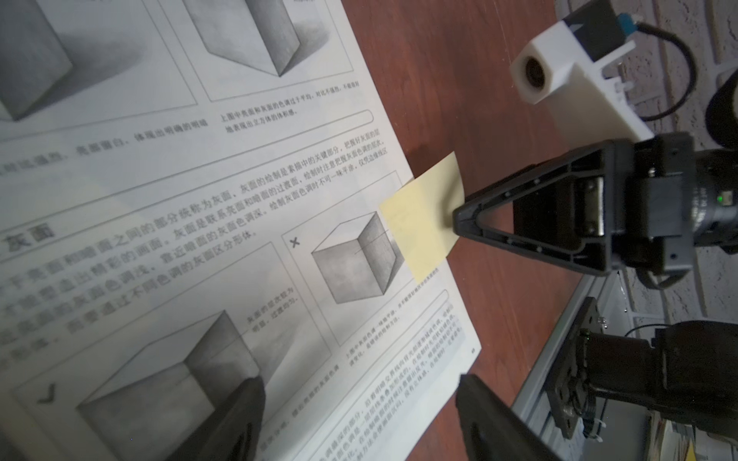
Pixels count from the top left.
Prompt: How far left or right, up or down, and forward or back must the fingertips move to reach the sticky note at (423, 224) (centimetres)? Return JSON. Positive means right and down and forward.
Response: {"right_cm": 4, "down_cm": -2, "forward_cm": 9}

